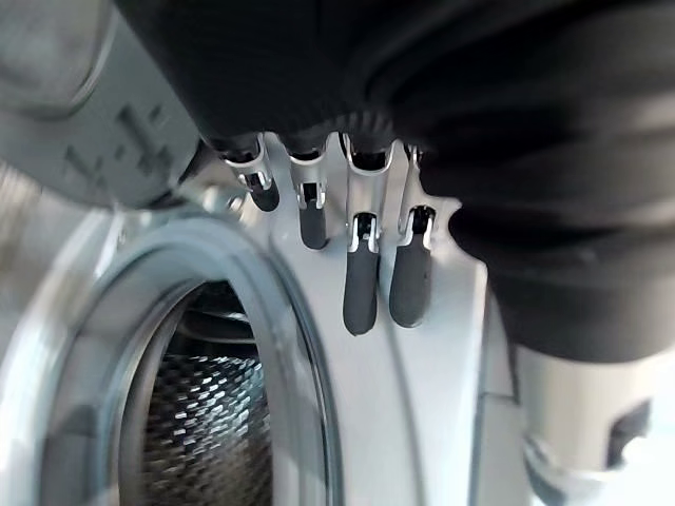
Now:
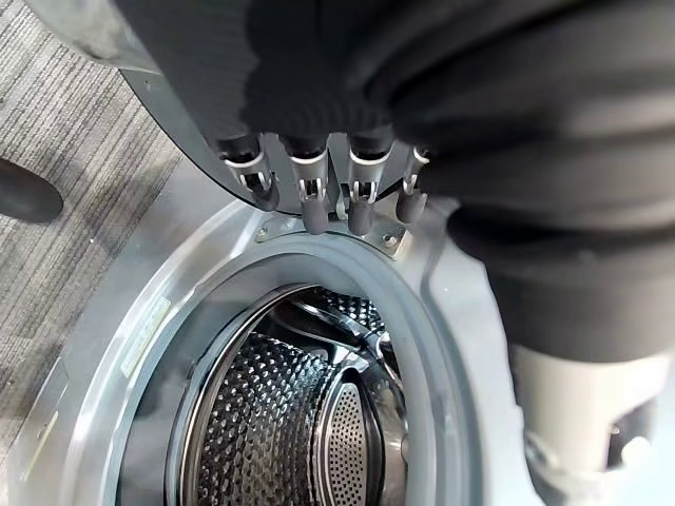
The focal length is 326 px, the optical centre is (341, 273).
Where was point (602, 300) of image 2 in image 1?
on the gripper
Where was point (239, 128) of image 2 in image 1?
on the gripper
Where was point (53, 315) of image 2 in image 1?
out of view
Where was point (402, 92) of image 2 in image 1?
on the gripper
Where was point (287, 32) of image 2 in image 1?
on the gripper
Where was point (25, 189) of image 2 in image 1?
out of view
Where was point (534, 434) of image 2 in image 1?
on the gripper
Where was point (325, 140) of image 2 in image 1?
on the gripper
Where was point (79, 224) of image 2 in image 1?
out of view
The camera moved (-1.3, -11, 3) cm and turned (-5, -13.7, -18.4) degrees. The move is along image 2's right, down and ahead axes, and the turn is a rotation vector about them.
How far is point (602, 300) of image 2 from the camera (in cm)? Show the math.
In image 1: it moves with the camera, so can't triangulate
Depth ≈ 5.8 cm
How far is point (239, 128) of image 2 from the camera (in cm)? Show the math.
In image 1: it moves with the camera, so can't triangulate
Depth ≈ 9.0 cm
